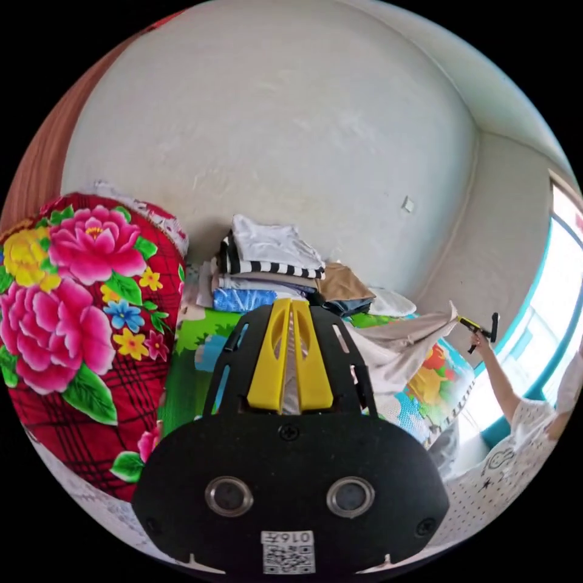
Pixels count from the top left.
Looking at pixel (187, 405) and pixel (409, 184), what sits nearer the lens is pixel (187, 405).
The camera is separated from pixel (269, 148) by 26 inches.
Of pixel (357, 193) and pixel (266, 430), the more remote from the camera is pixel (357, 193).
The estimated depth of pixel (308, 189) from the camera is 34 inches.
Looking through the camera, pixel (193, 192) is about 26 inches away.
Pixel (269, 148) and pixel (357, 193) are 24 inches apart.
